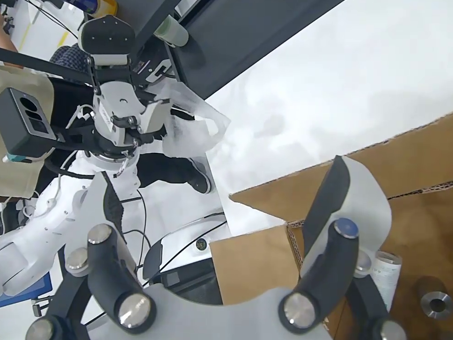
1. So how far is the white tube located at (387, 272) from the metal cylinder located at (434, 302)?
3in
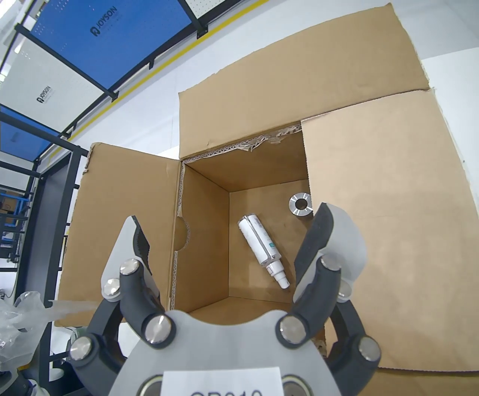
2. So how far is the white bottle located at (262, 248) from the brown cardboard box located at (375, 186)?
8in
